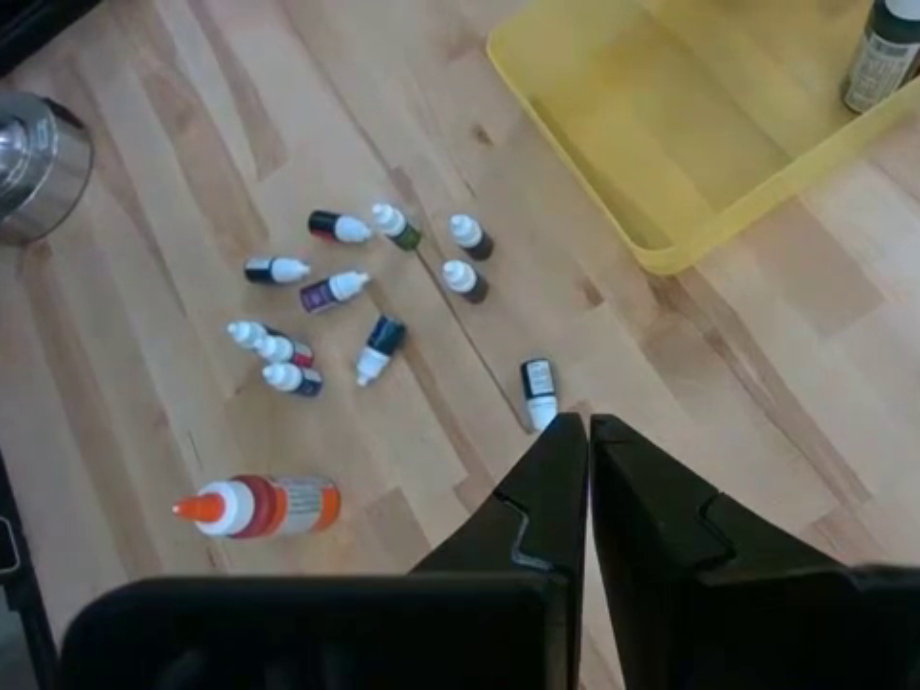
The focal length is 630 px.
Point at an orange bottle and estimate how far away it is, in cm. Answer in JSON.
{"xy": [248, 506], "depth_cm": 32.7}
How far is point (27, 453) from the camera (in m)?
0.477
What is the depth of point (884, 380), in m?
0.346
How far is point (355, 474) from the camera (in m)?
0.409
